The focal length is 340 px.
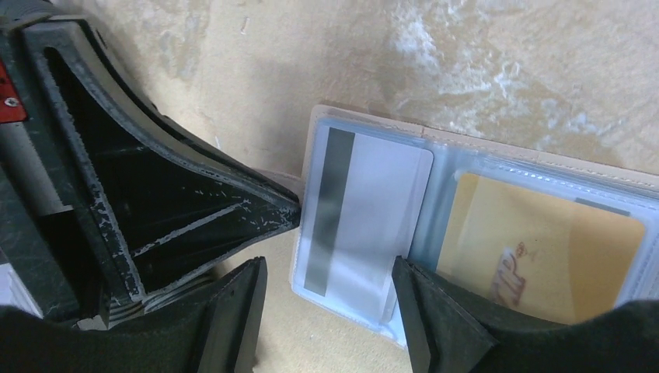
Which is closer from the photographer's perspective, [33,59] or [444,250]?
[33,59]

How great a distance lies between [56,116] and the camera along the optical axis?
0.304ft

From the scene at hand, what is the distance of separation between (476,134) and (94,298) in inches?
5.97

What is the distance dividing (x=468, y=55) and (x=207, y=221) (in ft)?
0.41

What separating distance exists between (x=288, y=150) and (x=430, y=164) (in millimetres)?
82

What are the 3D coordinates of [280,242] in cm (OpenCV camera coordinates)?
(-3.2, 3.1, 20.1)

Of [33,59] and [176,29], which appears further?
[176,29]

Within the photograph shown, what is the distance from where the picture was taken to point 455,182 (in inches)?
5.31

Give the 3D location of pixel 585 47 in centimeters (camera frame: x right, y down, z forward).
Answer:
(8.2, -4.7, 11.0)

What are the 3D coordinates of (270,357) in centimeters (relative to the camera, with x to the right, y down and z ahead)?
(-4.3, 11.0, 22.2)

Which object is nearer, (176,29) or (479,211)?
(479,211)

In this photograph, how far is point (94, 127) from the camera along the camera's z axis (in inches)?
4.00

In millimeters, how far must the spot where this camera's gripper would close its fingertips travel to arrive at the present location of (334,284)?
32

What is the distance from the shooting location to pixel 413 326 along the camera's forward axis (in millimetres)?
133

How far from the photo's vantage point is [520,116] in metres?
0.12

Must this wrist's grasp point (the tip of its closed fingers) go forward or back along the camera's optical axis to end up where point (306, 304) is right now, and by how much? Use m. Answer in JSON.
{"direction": "forward", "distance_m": 0.050}

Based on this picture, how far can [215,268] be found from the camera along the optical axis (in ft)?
0.75

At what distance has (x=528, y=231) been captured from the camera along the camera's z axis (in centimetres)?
12.2

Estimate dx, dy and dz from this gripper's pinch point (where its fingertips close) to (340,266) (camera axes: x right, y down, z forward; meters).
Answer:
(0.005, 0.002, 0.024)

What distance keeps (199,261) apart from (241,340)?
0.04m

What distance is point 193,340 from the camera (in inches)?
3.46

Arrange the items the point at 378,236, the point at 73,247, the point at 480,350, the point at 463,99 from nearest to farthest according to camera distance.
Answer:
the point at 480,350
the point at 73,247
the point at 463,99
the point at 378,236

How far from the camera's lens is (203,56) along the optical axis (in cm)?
21.8

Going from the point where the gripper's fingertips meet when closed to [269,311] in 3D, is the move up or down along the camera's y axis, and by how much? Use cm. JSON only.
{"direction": "down", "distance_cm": 4.2}

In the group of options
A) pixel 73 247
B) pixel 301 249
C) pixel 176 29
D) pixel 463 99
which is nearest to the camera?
pixel 73 247

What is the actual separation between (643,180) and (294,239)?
0.15 metres
